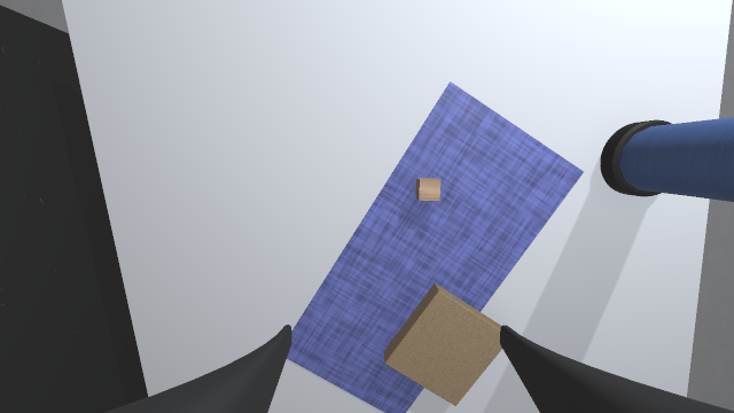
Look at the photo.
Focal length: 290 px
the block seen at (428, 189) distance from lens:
13.6 inches
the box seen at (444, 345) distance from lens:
14.9 inches
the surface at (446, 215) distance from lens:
14.8 inches
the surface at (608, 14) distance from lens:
13.3 inches
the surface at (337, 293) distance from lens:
15.5 inches
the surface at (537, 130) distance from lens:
14.2 inches
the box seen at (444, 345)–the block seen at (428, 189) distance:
8.0 inches
